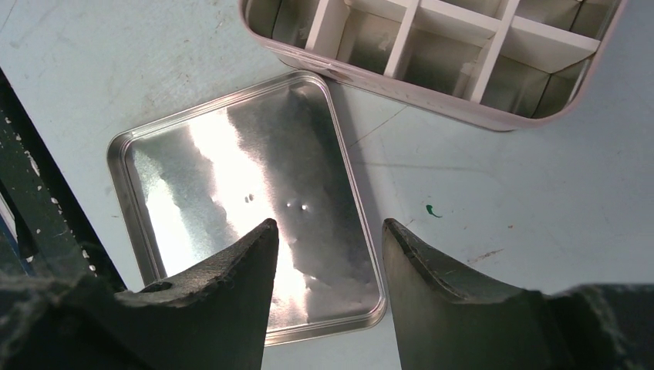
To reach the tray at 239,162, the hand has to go left.
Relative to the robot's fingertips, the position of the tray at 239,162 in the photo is higher.
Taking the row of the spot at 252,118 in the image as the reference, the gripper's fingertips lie below it.
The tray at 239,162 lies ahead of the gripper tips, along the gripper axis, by 91 millimetres.
